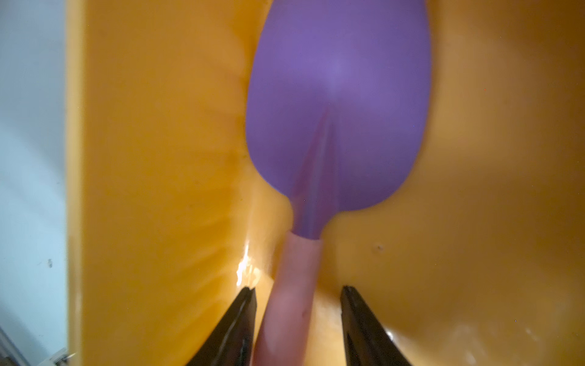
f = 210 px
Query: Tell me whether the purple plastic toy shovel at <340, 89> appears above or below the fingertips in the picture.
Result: above
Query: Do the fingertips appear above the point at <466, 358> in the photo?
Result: yes
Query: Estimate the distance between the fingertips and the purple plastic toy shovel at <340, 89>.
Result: roughly 0.087 meters
